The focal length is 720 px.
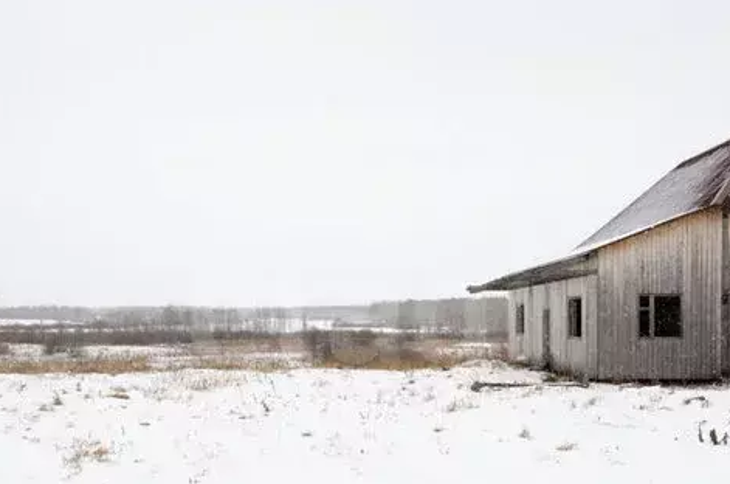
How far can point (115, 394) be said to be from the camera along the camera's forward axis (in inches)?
631

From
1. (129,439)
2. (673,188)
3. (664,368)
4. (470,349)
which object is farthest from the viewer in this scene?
(470,349)

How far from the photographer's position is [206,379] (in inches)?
779

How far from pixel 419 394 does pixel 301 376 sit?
5.64 m

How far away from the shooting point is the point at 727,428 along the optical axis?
10.3 m

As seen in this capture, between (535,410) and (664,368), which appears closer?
(535,410)

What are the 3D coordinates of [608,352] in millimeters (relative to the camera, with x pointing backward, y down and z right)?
(-20060, 3153, 6862)

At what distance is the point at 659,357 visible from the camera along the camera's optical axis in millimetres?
19602

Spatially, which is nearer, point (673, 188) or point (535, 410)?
point (535, 410)

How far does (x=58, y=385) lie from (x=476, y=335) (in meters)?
59.7

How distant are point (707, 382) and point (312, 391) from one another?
1091 cm

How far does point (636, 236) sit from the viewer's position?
66.9ft

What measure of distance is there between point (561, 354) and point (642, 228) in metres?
5.65

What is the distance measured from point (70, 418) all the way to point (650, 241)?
1566 centimetres

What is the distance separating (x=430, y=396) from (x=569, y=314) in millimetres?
8732

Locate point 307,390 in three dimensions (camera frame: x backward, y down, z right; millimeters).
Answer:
(-17103, 3602, -1391)

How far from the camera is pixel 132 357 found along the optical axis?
35652 mm

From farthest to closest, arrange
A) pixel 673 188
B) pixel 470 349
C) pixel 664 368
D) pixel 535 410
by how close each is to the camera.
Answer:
pixel 470 349 > pixel 673 188 > pixel 664 368 > pixel 535 410

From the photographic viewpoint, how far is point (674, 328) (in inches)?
785

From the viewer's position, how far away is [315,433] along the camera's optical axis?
10.8 metres

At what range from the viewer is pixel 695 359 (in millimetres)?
19477

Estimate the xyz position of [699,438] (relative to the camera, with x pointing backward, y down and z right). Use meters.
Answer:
(-9.61, 2.69, 4.58)

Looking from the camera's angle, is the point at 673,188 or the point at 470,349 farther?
the point at 470,349
